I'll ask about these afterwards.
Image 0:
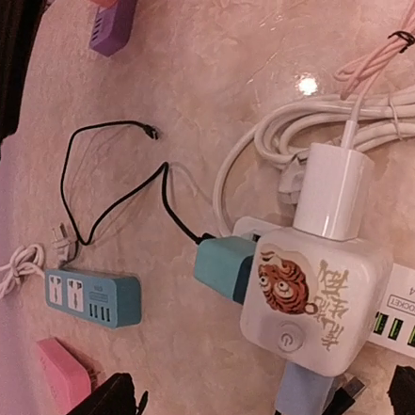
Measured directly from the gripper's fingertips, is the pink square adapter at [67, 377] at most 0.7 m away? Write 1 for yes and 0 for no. 1
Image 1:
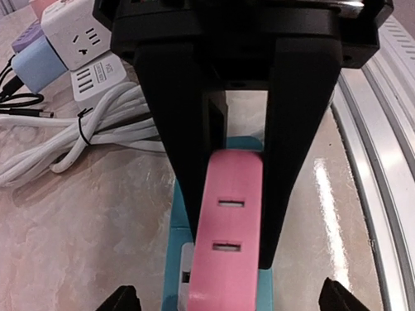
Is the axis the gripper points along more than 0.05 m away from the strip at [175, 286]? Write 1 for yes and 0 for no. 0
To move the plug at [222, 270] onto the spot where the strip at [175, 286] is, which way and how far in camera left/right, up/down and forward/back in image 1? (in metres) left: 0.02, then down: 0.03, then forward: 0.05
